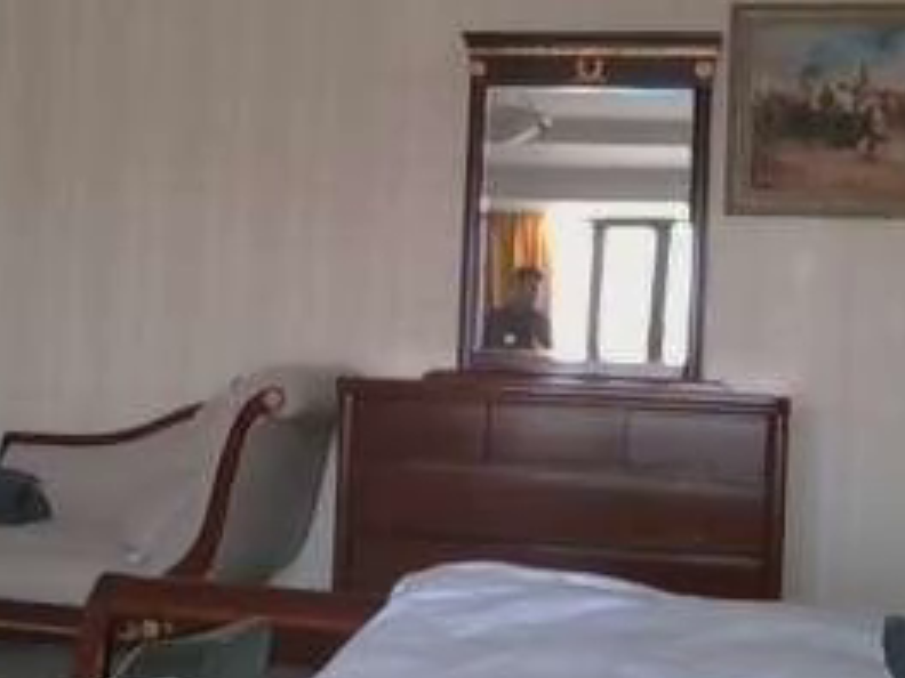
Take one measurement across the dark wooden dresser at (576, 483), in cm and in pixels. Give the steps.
Physical size ≈ 108.4 cm
Edge pixels: (341, 481), (783, 486)
Size in the image = sqrt((783 - 341)^2 + (486 - 481)^2) = 442 px
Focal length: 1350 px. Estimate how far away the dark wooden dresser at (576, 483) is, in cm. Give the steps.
Distance = focal length * physical size / size in the image = 1350 * 108.4 / 442 = 331.1 cm
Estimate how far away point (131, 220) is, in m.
3.945
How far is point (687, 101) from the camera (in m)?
3.662
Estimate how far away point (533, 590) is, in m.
1.743
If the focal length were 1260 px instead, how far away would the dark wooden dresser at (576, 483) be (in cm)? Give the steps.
Distance = focal length * physical size / size in the image = 1260 * 108.4 / 442 = 309.0 cm
